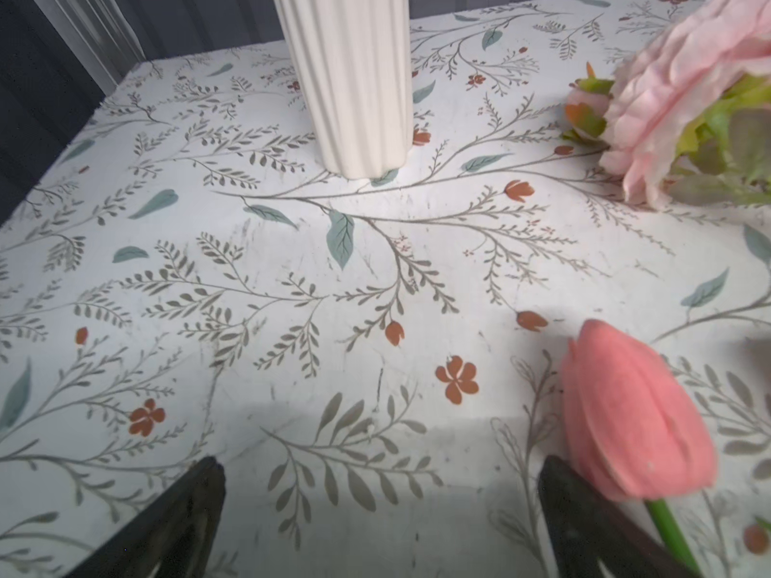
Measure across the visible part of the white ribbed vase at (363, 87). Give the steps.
True size ≈ 5.5 cm
Opposite edges: (302, 90), (411, 85)
Size in pixels = √((411 − 302)² + (90 − 85)²) = 109 px
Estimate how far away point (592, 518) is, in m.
0.072
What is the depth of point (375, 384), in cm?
12.8
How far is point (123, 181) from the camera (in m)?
0.224
